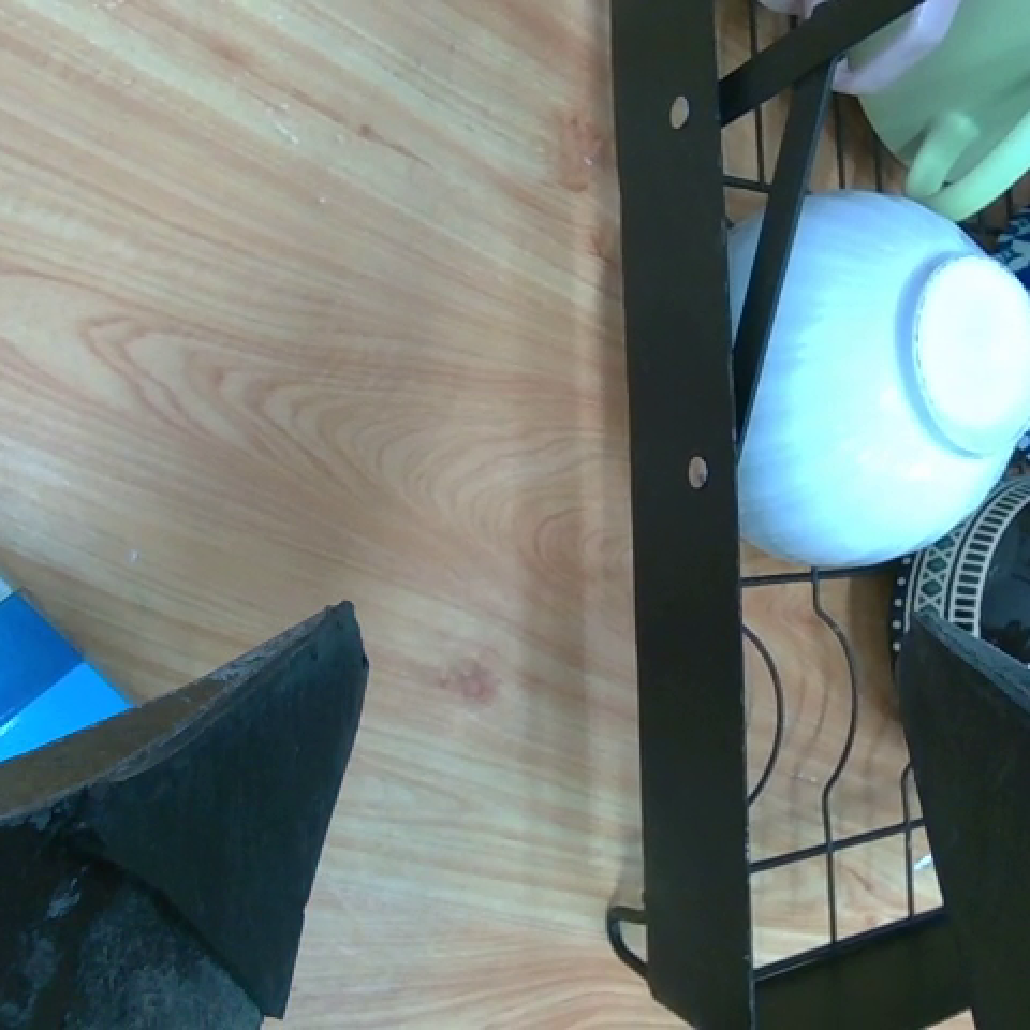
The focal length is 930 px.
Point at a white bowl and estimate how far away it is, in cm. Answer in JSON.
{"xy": [904, 370], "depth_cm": 23.8}
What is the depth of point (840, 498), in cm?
25.5
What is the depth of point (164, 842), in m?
0.085
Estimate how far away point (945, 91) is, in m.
0.287
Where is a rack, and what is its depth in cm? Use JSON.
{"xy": [790, 921], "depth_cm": 32.5}
